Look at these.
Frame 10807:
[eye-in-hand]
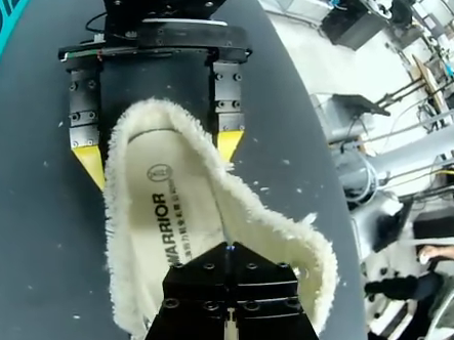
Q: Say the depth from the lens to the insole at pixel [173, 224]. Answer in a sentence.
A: The camera sees the insole at pixel [173, 224] at a depth of 13.8 cm.
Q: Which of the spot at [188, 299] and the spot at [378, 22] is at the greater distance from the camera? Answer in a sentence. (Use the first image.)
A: Between the spot at [188, 299] and the spot at [378, 22], the more distant from the lens is the spot at [378, 22].
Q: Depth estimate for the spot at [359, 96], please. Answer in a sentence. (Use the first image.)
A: The estimated depth of the spot at [359, 96] from the camera is 75.3 cm.
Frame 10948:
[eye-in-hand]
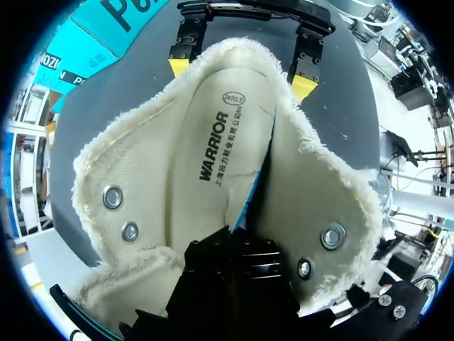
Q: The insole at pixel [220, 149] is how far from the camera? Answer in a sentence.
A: The distance between the lens and the insole at pixel [220, 149] is 10.4 cm.
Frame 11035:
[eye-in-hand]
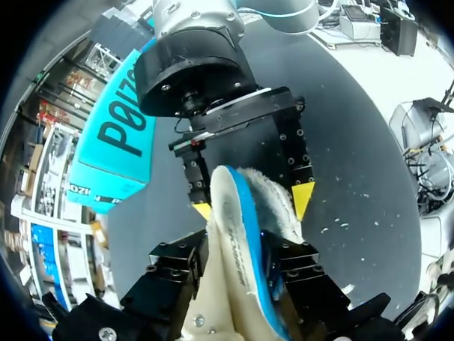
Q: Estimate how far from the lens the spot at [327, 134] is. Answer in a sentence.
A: The distance between the lens and the spot at [327, 134] is 14.8 cm.
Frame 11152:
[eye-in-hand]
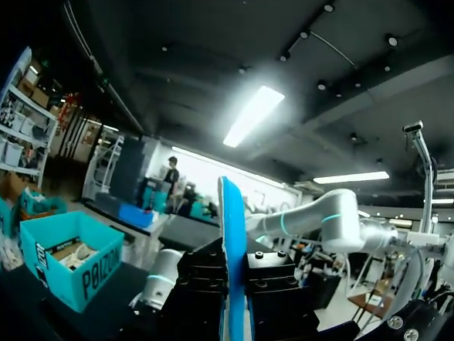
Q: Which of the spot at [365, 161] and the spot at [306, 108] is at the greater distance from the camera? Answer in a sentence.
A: Comparing how far the spot at [365, 161] and the spot at [306, 108] are from the camera, the farther is the spot at [365, 161].
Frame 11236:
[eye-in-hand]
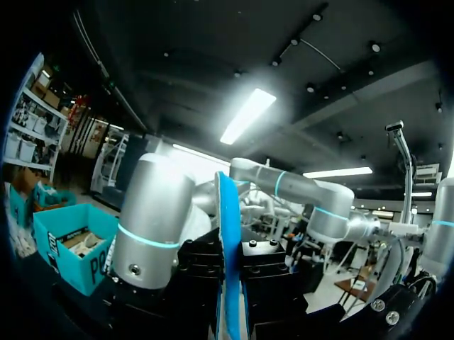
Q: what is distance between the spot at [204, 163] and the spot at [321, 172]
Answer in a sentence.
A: The vector from the spot at [204, 163] to the spot at [321, 172] has a length of 336.4 cm.
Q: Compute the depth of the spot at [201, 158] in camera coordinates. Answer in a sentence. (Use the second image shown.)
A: Relative to the camera, the spot at [201, 158] sits at a depth of 10.3 cm.
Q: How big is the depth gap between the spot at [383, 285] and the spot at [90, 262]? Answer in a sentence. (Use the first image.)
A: The offset in depth of the spot at [383, 285] relative to the spot at [90, 262] is 72.9 cm.
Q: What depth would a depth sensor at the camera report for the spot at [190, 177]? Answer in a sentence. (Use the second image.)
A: The range from the camera to the spot at [190, 177] is 10.2 cm.
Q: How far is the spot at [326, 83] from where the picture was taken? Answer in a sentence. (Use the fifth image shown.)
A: The distance between the camera and the spot at [326, 83] comes out to 142.5 cm.
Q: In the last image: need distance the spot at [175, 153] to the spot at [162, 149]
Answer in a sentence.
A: The spot at [175, 153] and the spot at [162, 149] are 44.7 cm apart.
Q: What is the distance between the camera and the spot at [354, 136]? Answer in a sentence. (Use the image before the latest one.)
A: The depth at the spot at [354, 136] is 217.3 cm.
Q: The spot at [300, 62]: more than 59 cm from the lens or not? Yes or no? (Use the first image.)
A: Yes.
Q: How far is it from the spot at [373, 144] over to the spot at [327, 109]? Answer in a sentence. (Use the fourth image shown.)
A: In the real scene, the spot at [373, 144] and the spot at [327, 109] are separated by 136.6 cm, point to point.
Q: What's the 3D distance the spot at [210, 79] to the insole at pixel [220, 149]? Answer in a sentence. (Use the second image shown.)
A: The estimated distance from the insole at pixel [220, 149] to the spot at [210, 79] is 5.9 cm.
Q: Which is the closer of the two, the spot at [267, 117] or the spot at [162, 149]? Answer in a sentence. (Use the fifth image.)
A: Measured from the camera, the closer of the spot at [267, 117] and the spot at [162, 149] is the spot at [267, 117].
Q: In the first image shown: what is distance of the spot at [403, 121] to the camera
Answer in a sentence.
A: The depth at the spot at [403, 121] is 163.0 cm.
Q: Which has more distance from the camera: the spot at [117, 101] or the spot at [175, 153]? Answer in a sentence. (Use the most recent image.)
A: In terms of distance to the camera, between the spot at [175, 153] and the spot at [117, 101] the larger belongs to the spot at [175, 153].
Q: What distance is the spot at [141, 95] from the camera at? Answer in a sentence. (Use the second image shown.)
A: Relative to the camera, the spot at [141, 95] sits at a depth of 13.6 cm.
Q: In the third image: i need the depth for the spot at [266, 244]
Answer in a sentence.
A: The distance between the lens and the spot at [266, 244] is 8.8 cm.
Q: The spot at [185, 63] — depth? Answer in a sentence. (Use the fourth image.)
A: The camera is separated from the spot at [185, 63] by 206.5 cm.
